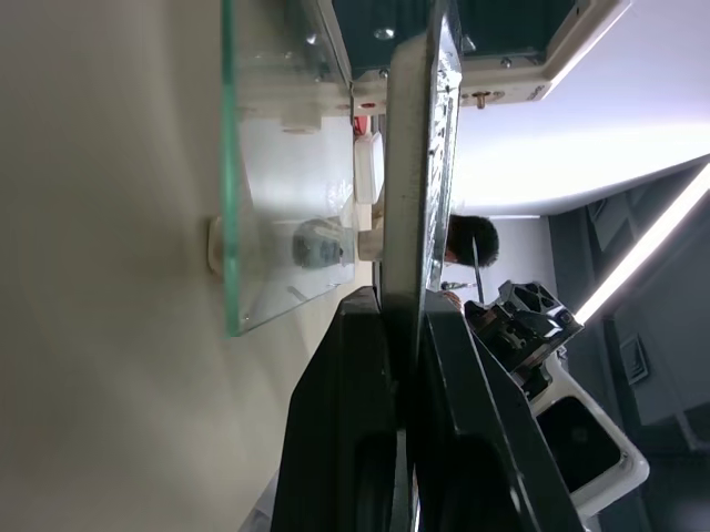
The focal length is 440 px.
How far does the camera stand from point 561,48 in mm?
321

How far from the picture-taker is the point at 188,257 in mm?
123

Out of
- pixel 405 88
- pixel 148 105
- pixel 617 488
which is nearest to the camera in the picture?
pixel 405 88

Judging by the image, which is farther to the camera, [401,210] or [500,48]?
[500,48]

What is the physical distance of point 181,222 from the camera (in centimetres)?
12.0

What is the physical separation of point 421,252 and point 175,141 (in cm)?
8.3

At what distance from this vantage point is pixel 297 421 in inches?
2.45

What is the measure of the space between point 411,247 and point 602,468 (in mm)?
196

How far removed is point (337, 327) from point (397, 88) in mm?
38

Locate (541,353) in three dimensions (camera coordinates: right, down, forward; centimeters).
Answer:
(9.8, 4.5, 22.7)

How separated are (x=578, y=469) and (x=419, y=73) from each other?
0.688 ft

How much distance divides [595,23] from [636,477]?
0.942 feet

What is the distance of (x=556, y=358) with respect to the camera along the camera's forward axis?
22.8 centimetres

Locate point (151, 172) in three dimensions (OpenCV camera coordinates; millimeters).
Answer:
(-51, -24, 109)

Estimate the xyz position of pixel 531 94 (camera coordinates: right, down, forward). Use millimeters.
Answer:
(151, -148, 370)

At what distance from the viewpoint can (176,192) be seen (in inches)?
4.66

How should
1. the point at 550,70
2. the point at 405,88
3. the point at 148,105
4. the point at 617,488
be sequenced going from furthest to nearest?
the point at 550,70 > the point at 617,488 > the point at 148,105 > the point at 405,88

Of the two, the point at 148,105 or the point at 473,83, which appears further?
the point at 473,83

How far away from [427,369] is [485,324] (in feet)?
0.601

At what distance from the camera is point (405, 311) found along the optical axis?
0.071 metres

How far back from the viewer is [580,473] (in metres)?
0.202

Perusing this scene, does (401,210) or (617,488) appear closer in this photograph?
(401,210)

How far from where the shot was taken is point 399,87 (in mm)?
64
